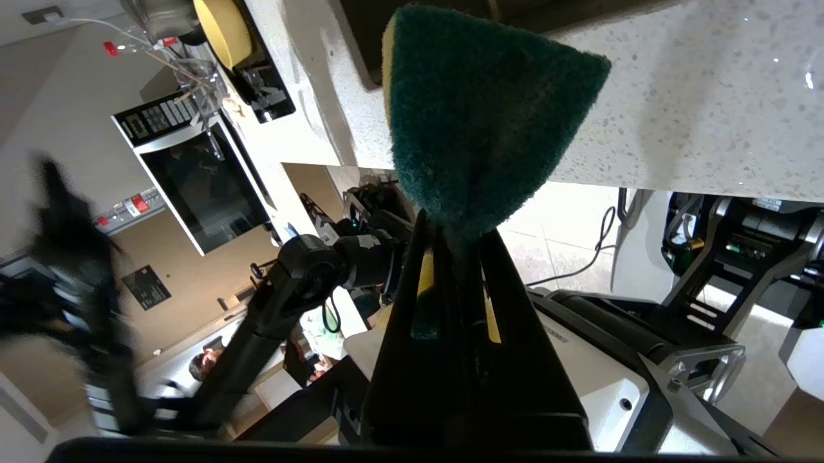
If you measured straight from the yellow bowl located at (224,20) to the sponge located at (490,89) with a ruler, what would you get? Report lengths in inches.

28.6

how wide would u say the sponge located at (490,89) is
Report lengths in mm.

43

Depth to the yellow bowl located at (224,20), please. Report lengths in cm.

66.6

